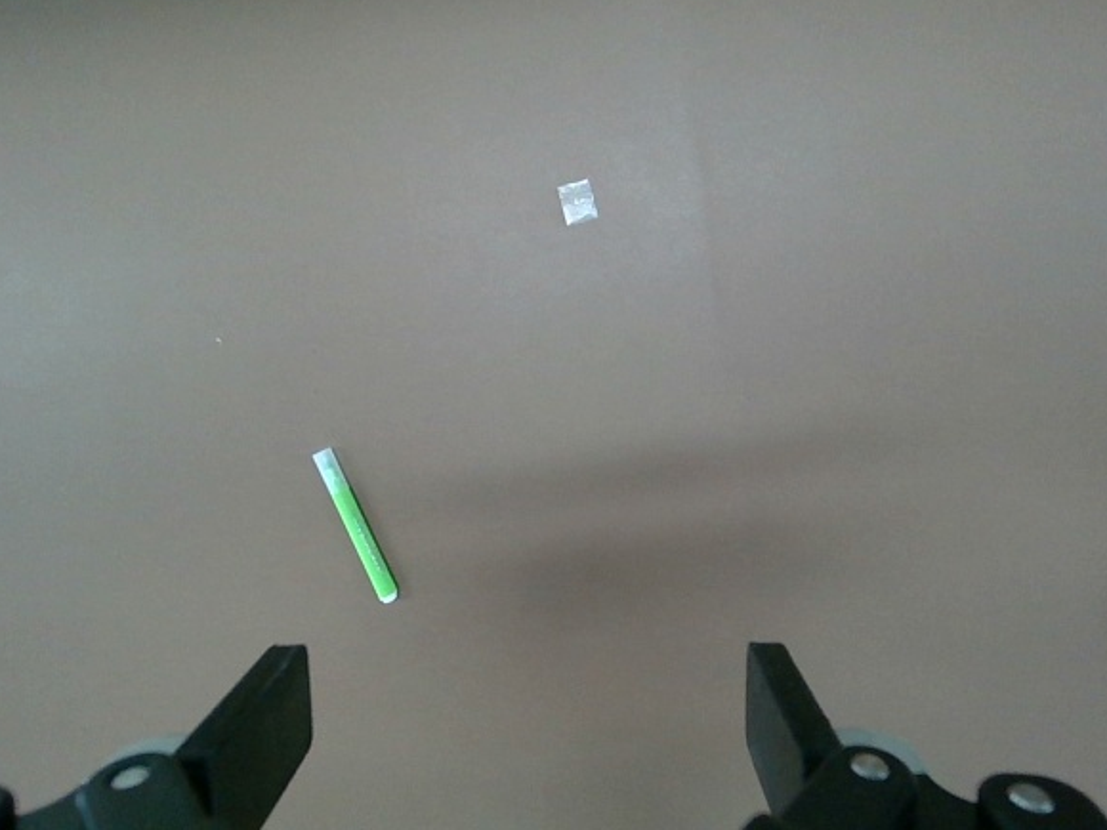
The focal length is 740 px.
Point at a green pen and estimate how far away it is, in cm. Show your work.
Pixel: (355, 525)
Opposite edges: (320, 450), (392, 600)
Apparent size = sqrt((392 - 320)^2 + (600 - 450)^2) = 166 px
Real size: about 13.3 cm
Distance = focal length * real size / apparent size = 740 * 13.3 / 166 = 59.3 cm
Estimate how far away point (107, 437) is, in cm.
59.9
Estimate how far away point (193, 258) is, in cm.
57.7
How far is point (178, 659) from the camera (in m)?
0.616
